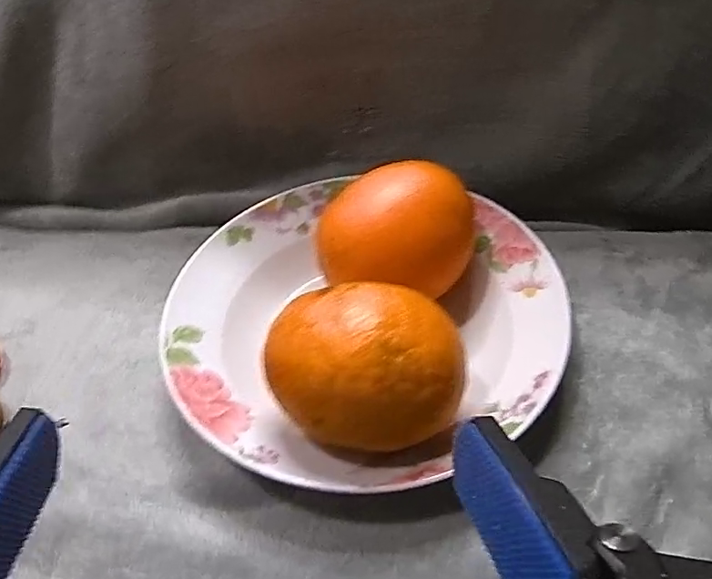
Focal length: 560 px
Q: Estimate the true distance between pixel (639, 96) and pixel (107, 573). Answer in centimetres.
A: 32.4 centimeters
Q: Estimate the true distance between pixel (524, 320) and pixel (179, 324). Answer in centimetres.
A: 15.3 centimeters
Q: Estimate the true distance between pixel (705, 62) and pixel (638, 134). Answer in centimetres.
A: 5.6 centimeters
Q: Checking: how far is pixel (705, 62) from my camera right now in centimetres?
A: 22.7 centimeters
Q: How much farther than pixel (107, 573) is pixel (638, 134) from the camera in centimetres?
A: 7.9 centimeters
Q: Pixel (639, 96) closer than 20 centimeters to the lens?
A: No
